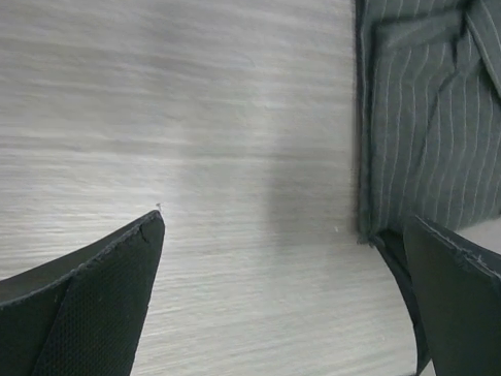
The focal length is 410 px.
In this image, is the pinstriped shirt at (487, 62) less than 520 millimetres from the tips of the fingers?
yes
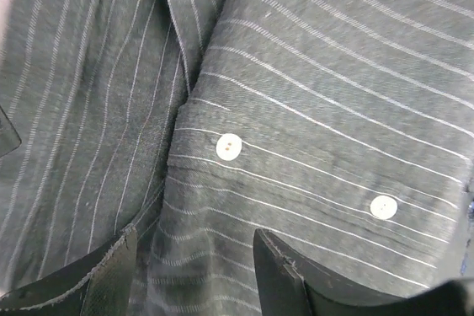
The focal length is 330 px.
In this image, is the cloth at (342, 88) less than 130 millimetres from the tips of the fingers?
yes
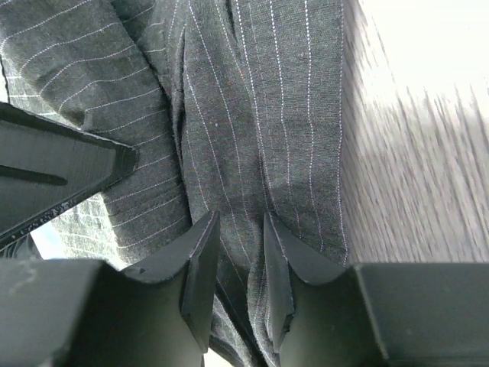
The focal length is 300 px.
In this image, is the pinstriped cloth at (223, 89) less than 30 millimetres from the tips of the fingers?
no
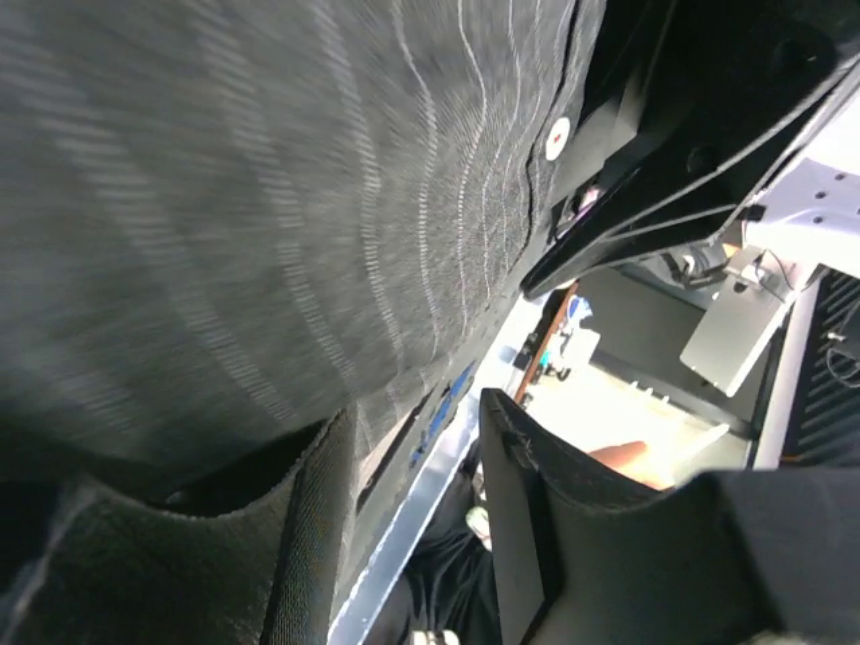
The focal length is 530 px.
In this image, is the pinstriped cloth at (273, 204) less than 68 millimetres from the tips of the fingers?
no
